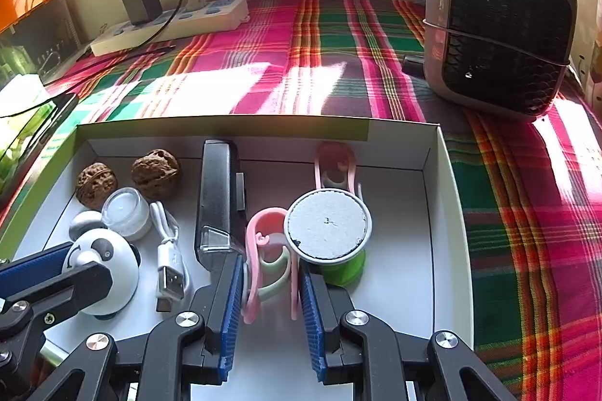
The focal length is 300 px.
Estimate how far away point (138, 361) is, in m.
0.064
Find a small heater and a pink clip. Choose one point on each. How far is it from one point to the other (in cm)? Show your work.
Small heater: at (493, 76), depth ≈ 15.2 cm
Pink clip: at (335, 158), depth ≈ 15.0 cm
Offset across the image ≈ 13.7 cm
Depth offset = 15.2 − 15.0 = 0.2 cm
Distance = √(offset across the image² + depth offset²) = √(13.7² + 0.2²) = 13.7 cm
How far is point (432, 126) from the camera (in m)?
0.132
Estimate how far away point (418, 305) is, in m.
0.113
